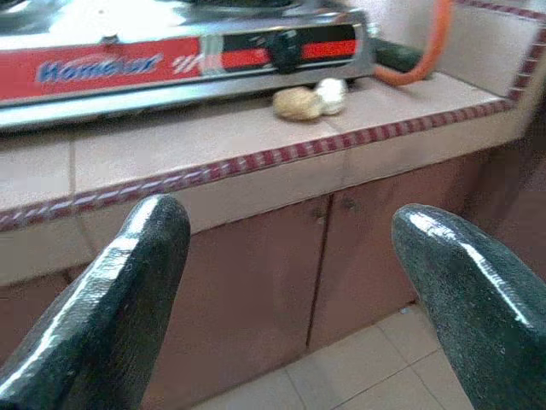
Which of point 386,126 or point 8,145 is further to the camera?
point 386,126

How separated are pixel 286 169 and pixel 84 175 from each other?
195 millimetres

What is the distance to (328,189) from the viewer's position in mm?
427

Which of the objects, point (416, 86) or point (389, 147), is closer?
point (389, 147)

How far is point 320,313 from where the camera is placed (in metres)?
0.768

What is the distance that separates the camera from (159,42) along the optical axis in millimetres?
369

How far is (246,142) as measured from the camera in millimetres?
372

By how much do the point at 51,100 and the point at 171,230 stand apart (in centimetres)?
33.9

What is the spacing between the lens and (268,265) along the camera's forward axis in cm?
55.2

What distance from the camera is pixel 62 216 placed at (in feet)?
0.952

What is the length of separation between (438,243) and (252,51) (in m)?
0.388

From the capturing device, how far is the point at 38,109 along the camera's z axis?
0.338 metres

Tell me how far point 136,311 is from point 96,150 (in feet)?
1.062

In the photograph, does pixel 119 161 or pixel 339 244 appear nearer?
pixel 119 161

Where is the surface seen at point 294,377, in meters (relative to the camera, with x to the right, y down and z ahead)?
(0.045, 0.417, 0.828)

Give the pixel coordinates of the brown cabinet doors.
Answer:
[256, 289]

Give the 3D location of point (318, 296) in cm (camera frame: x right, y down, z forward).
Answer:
(8.8, 19.2, 71.3)

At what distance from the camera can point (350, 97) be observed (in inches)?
18.93
